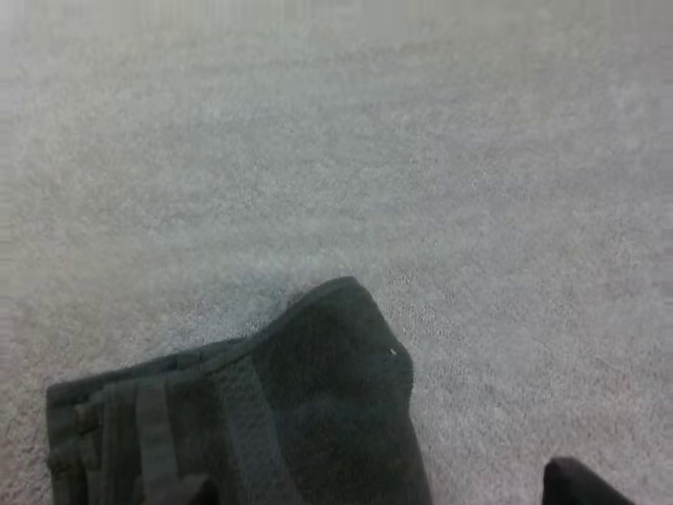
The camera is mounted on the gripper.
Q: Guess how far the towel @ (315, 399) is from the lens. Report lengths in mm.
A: 355 millimeters.
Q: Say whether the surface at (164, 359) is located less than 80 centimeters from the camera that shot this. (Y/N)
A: Y.
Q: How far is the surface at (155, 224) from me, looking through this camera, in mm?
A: 442 millimeters.
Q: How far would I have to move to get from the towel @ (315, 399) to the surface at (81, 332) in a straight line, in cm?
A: 16.4 centimeters.
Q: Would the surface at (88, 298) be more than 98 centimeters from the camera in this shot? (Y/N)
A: N.
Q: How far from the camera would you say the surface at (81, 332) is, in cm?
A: 41.0 centimeters.
